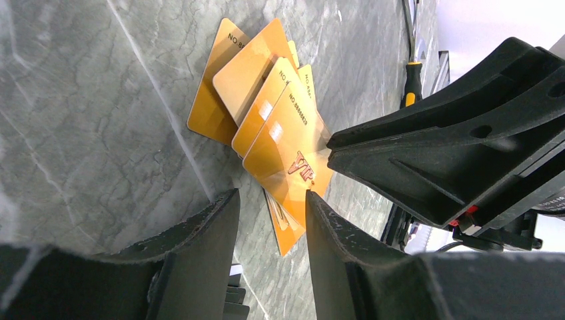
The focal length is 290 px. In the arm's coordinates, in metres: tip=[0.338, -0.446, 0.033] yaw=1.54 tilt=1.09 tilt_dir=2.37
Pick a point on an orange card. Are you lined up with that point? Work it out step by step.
Orange card: at (238, 80)
Spot straight below the gripper: (262, 193)
Gap right in the picture ≈ -0.017 m
Gap up in the picture ≈ 0.057 m
Picture right, in the arm's axes = (cos(yaw), sin(yaw)) = (cos(1.54), sin(1.54)) = (0.031, 1.000)
Picture up, in the arm's axes = (-sin(yaw), cos(yaw)) = (-1.000, 0.031)
Move = gap right * picture right + gap up * picture up = -0.017 * (0.031, 1.000) + 0.057 * (-1.000, 0.031) = (-0.058, -0.015) m
Target = tip + move = (0.338, -0.446) + (-0.058, -0.015) = (0.280, -0.461) m
Length of the move = sqrt((-0.058)^2 + (-0.015)^2) = 0.060 m
Lined up (within 0.02 m)? 0.060 >= 0.02, so no
